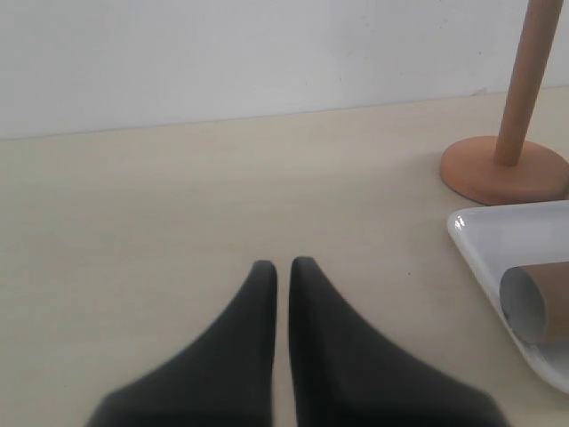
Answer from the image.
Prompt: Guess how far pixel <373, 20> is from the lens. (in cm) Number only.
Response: 62.0

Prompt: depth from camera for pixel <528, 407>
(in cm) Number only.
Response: 26.8

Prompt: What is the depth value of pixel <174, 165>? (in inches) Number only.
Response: 22.4

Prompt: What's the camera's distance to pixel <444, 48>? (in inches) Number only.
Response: 25.7

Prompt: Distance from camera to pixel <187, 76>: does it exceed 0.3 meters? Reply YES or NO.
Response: YES

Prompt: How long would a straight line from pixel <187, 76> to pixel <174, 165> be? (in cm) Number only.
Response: 14.9

